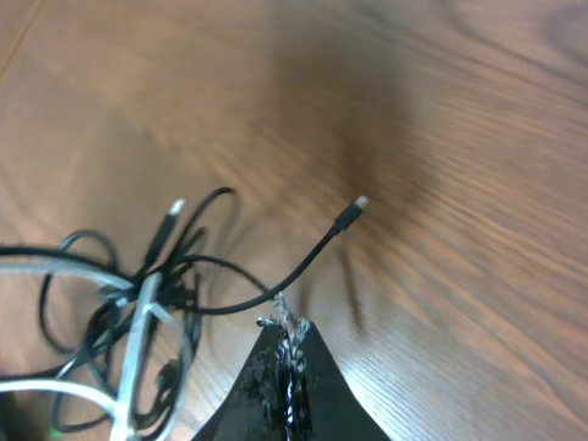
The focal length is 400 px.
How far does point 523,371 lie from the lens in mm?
266

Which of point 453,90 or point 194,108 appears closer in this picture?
point 453,90

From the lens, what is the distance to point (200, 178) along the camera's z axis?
0.43 m

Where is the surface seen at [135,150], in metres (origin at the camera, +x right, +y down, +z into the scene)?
(-0.201, -0.089, 0.496)

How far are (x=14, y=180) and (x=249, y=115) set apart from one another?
0.44m

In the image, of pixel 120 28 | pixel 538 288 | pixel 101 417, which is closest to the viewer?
pixel 538 288

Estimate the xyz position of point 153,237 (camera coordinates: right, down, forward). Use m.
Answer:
(-0.159, 0.019, 0.445)

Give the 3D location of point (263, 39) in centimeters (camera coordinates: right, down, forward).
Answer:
(-3.4, -20.2, 44.1)

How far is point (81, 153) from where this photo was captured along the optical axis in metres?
0.55

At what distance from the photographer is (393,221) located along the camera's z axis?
32.9 centimetres

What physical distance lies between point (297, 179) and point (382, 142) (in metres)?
0.09

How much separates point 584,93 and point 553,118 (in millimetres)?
25

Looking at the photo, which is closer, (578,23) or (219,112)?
(578,23)

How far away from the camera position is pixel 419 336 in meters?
0.30

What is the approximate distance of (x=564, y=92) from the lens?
29.5cm

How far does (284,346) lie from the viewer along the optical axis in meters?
0.08

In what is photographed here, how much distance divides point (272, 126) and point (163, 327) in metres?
0.24

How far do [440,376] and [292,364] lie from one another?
0.25 meters

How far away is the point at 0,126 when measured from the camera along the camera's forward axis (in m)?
0.68

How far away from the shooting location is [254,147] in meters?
0.41

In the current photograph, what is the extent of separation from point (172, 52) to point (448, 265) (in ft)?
1.40

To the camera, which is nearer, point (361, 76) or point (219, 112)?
point (361, 76)

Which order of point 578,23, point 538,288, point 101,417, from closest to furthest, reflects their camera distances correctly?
1. point 538,288
2. point 578,23
3. point 101,417
